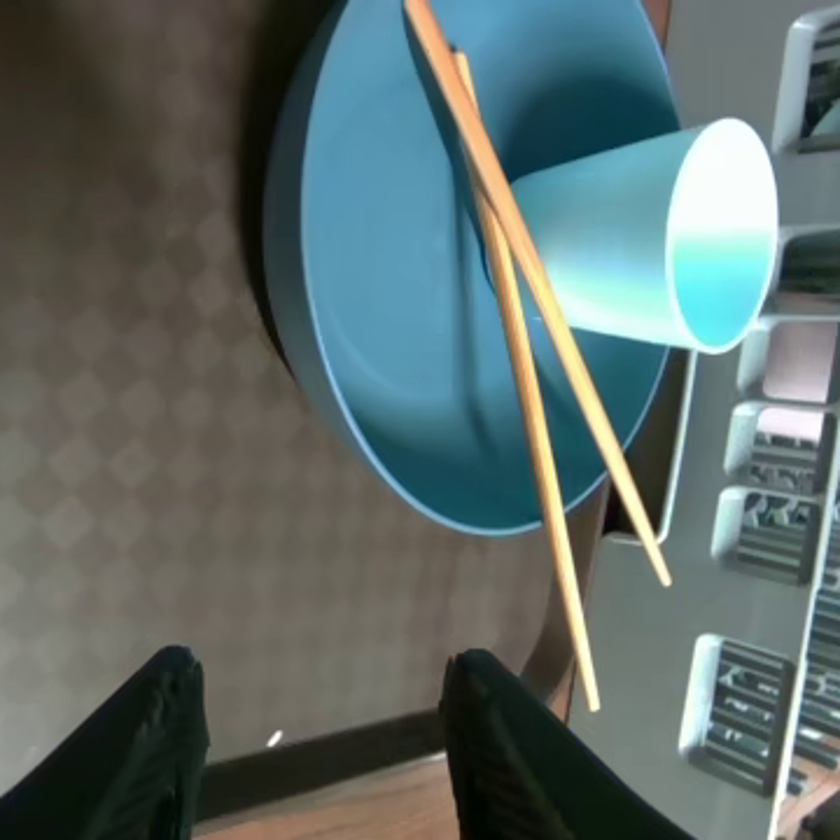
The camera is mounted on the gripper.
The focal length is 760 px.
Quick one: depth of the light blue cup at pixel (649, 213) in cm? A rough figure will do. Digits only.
23
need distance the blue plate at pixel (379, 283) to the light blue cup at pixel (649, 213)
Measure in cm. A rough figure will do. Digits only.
9
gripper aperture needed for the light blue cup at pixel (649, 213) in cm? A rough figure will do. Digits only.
8
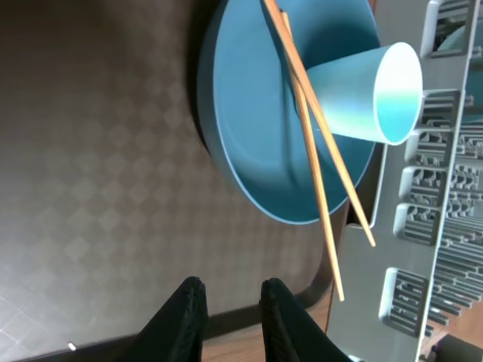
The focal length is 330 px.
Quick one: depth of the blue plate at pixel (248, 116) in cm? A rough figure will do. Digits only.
27
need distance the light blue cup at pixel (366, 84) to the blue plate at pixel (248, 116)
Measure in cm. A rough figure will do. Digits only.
9
